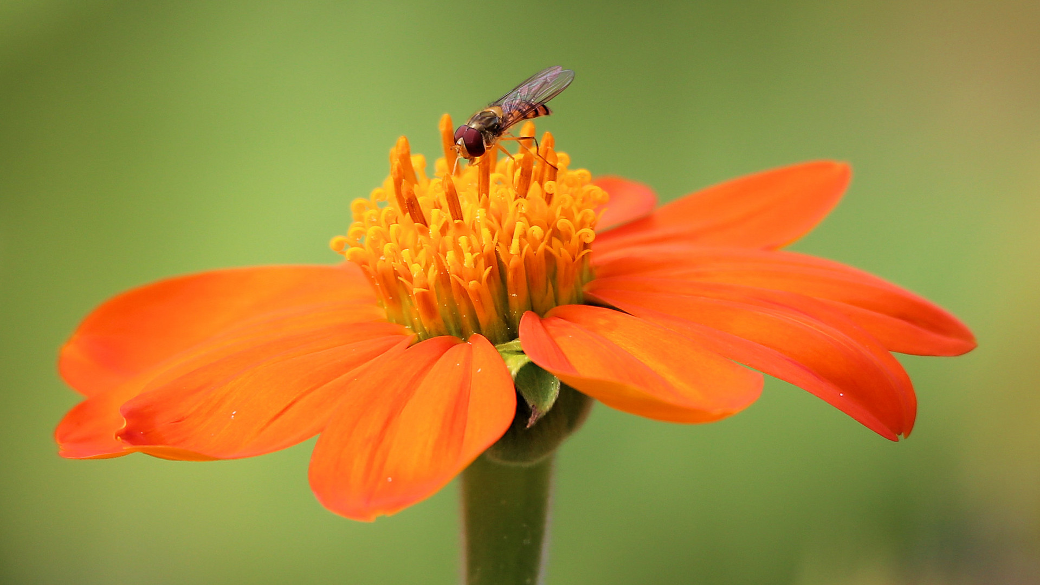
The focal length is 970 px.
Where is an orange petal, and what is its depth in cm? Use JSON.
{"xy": [804, 279], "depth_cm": 7.1}
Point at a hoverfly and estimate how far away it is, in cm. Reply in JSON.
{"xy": [511, 111], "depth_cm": 7.9}
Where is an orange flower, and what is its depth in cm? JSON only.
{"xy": [487, 291], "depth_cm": 6.4}
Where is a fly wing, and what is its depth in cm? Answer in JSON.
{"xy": [533, 96], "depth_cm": 8.1}
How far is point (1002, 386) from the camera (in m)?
0.107
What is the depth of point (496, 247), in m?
0.067
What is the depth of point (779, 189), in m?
0.085
